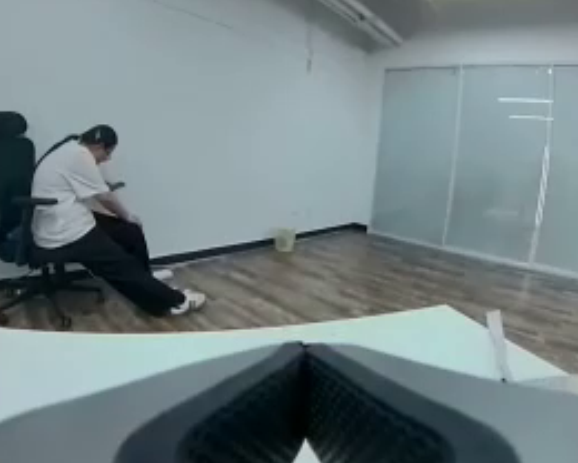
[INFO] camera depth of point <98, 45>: 76.0 in
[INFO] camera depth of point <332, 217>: 173.1 in
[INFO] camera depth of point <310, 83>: 140.5 in
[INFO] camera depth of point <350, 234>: 176.4 in
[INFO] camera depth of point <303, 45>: 133.3 in
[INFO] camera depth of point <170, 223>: 106.7 in
